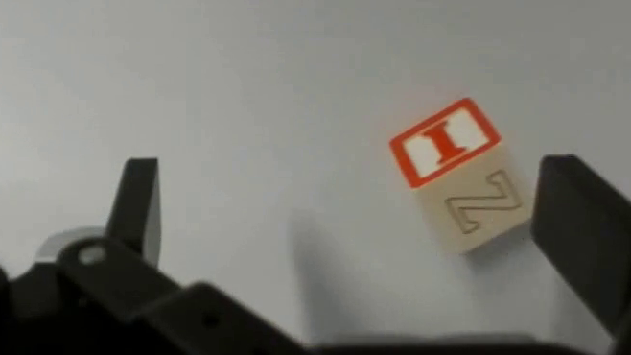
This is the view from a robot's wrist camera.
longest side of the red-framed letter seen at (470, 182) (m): 0.04
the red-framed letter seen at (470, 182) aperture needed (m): 0.03
